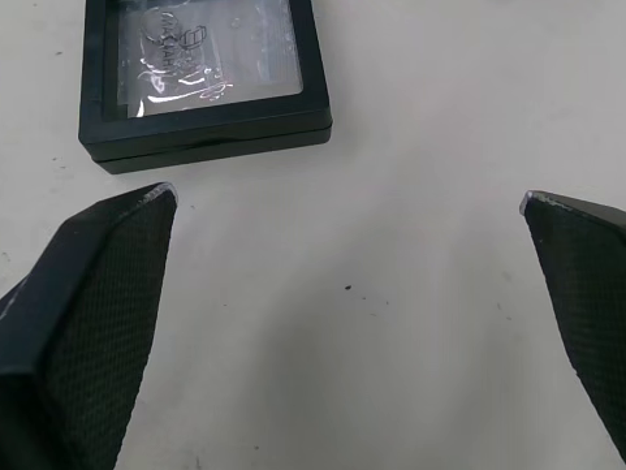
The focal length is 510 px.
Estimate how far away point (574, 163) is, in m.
0.140
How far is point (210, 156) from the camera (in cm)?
14.3
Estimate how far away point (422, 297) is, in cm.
12.6
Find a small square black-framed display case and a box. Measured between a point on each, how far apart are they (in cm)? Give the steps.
Small square black-framed display case: at (124, 141), depth ≈ 13.2 cm
Box: at (202, 60), depth ≈ 15.7 cm
Gap across the image ≈ 3.0 cm
Depth gap = 15.7 - 13.2 = 2.5 cm
Straight-line distance = sqrt(gap across the image^2 + depth gap^2) = sqrt(3.0^2 + 2.5^2) = 3.9 cm
